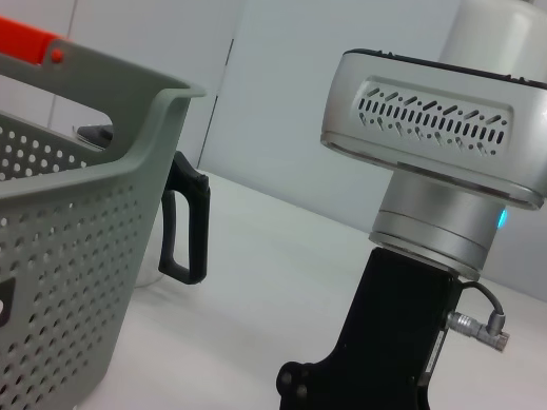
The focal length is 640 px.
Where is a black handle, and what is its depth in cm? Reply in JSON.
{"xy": [183, 180], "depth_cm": 50.6}
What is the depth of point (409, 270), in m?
0.32
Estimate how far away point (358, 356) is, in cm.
32.5
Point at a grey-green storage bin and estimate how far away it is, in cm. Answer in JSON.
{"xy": [38, 217], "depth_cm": 25.8}
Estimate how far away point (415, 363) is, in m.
0.31
